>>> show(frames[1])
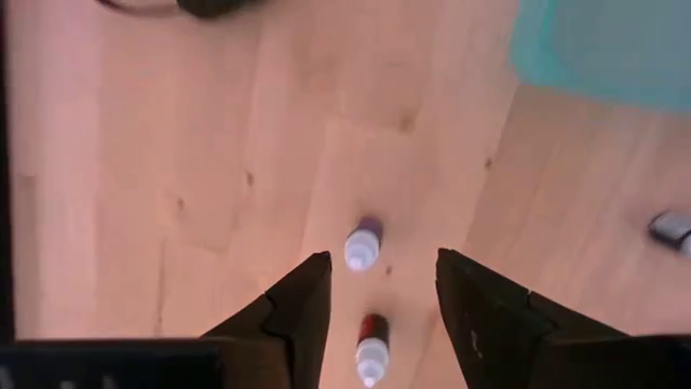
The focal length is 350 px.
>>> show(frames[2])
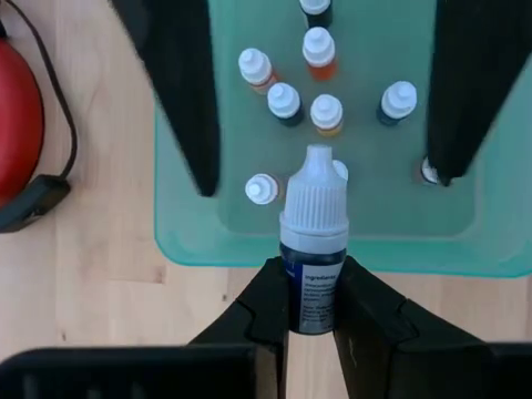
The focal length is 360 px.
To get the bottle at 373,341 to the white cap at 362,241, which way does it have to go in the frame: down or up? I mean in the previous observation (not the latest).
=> Up.
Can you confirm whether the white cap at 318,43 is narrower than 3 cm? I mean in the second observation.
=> Yep.
